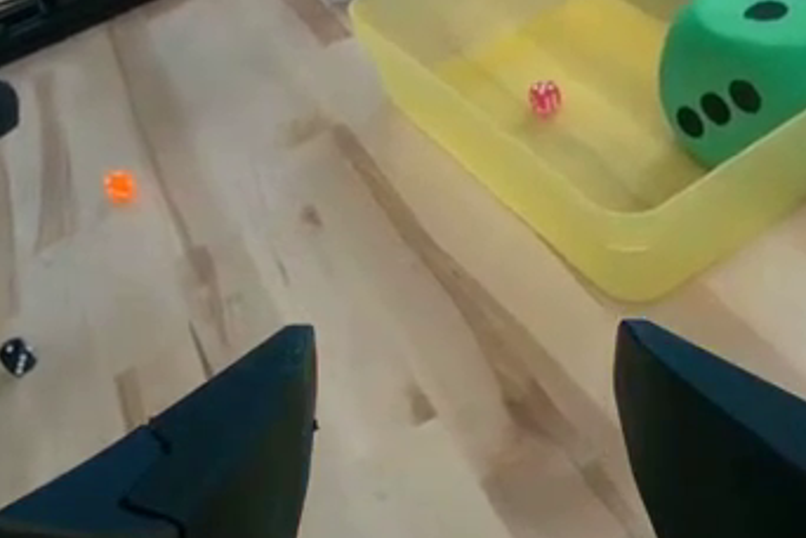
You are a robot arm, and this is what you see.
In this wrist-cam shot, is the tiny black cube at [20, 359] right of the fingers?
No.
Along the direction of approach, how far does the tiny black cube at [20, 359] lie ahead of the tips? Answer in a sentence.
Counting only the direction the gripper points, the tiny black cube at [20, 359] is ahead of the jaw tips by 10.1 in.
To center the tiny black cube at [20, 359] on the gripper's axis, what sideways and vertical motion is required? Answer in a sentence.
To center the tiny black cube at [20, 359] on the tool axis, the gripper moves 8.5 in to the left and 5.7 in down.
